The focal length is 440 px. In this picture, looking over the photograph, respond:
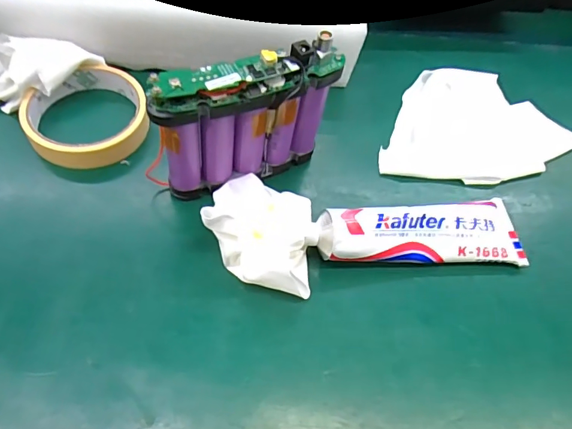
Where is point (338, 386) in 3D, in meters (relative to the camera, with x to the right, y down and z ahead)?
(0.028, 0.094, 0.242)

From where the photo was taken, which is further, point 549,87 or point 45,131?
point 549,87

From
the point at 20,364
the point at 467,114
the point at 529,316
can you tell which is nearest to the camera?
the point at 20,364

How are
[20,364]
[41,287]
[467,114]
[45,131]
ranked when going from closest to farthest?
1. [20,364]
2. [41,287]
3. [45,131]
4. [467,114]

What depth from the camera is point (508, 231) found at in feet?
0.99

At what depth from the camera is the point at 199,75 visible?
9.00 inches

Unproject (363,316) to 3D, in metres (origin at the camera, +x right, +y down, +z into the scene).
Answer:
(0.046, 0.061, 0.267)

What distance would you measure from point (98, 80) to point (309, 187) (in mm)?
188

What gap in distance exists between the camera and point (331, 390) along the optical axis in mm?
240

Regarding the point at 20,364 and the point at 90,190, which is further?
the point at 90,190

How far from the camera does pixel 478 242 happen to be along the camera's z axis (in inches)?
11.29

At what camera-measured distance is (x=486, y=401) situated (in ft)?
0.81

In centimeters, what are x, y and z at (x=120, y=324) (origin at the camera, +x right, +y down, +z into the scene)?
(-9.6, 6.4, 24.6)

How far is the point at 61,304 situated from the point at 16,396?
53 mm

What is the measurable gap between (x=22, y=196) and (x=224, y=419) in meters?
0.20

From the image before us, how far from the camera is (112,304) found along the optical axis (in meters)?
0.25

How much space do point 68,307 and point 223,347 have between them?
96 mm

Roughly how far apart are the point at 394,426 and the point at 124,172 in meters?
0.23

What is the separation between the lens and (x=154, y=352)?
0.24 meters

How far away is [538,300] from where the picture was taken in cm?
29.1

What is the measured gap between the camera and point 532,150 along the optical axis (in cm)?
35.3

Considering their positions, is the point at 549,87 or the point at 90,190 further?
the point at 549,87

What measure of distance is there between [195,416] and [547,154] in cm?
31.8
